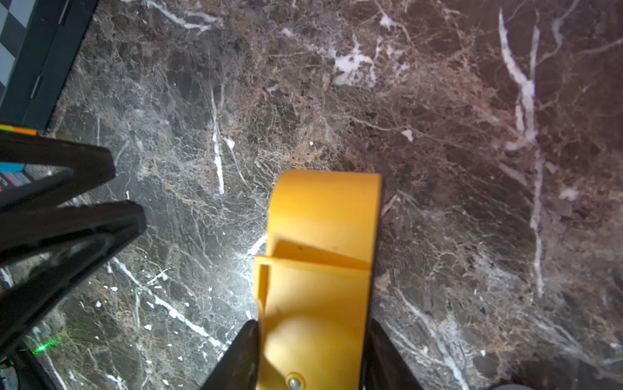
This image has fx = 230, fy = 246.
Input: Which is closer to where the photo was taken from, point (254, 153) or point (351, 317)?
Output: Point (351, 317)
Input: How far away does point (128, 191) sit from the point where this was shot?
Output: Around 22.6 centimetres
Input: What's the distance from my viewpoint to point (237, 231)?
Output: Around 20.0 centimetres
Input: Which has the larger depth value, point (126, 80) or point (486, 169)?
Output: Point (126, 80)
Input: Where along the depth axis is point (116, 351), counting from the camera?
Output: Around 24.2 centimetres
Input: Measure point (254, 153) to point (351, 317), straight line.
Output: Around 15.0 centimetres
